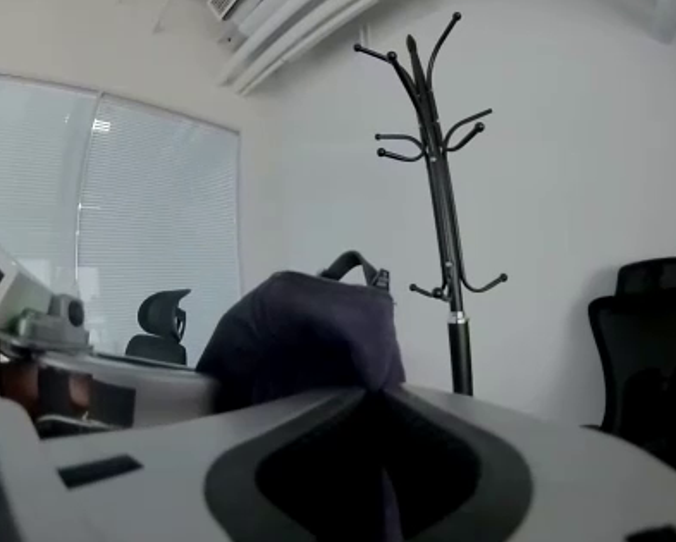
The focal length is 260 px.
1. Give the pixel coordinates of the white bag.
I'd need a view that shows the white bag, and this one doesn't.
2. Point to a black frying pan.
I don't see any black frying pan in this image.
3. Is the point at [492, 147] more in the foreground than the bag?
nope
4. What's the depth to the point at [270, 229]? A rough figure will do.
1.9 m.
